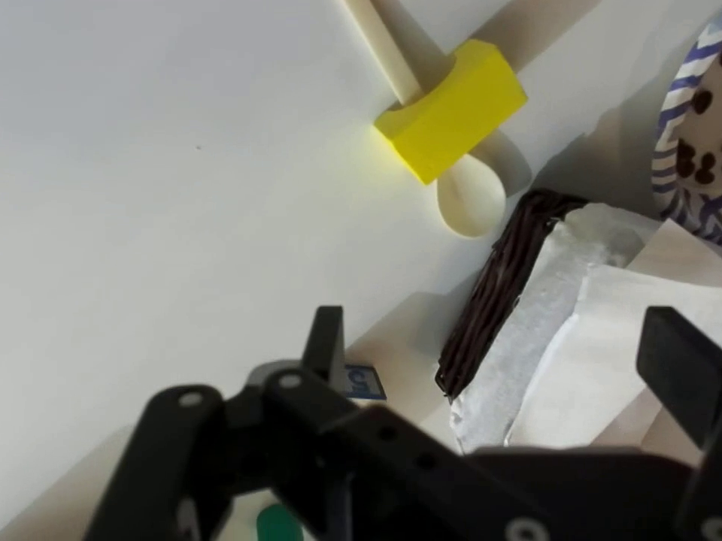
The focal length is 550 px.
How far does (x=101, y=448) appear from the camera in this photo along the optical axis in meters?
0.317

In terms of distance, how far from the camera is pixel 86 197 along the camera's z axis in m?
0.252

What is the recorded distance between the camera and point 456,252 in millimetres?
311

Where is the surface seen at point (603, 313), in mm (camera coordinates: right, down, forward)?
(99, 18, 221)

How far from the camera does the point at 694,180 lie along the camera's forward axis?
0.994 feet

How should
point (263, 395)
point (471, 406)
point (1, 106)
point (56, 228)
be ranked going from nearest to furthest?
point (263, 395)
point (1, 106)
point (56, 228)
point (471, 406)

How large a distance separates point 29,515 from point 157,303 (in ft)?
0.517

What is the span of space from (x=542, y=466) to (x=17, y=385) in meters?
0.282

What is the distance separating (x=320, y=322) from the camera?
14.4 cm

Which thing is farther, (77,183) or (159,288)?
(159,288)

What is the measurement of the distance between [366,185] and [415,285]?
0.069 metres

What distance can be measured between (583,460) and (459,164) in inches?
8.18

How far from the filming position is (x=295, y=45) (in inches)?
9.53

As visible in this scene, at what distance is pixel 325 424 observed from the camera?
0.314ft

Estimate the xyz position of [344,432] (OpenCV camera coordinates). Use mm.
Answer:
(-3, 27, 92)

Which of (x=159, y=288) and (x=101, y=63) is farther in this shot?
(x=159, y=288)

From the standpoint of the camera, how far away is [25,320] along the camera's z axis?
27.1cm

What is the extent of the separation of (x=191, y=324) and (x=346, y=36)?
0.163m

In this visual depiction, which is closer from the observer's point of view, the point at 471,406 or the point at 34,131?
the point at 34,131

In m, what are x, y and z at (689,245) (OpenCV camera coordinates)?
(0.133, -0.010, 0.218)

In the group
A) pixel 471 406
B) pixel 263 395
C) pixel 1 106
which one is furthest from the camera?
pixel 471 406

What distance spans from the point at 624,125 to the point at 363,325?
0.183m

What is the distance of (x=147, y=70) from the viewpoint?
23.3 cm
